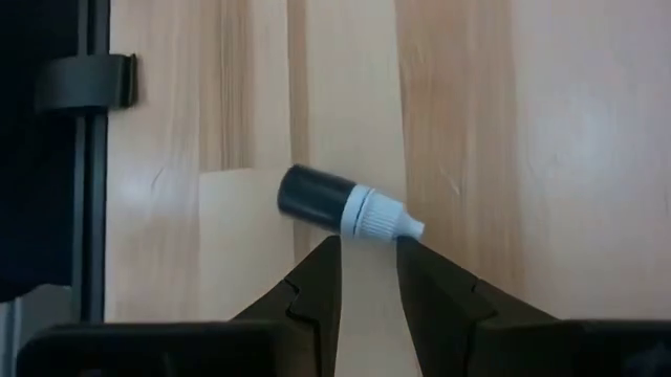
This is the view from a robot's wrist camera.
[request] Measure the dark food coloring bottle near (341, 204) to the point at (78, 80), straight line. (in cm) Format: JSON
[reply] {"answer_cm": 14.8}
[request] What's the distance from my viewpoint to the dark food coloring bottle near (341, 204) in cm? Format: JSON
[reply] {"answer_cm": 10.9}
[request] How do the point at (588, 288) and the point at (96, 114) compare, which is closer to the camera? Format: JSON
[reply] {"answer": "point at (588, 288)"}
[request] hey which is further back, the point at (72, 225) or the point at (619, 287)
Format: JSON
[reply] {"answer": "point at (72, 225)"}
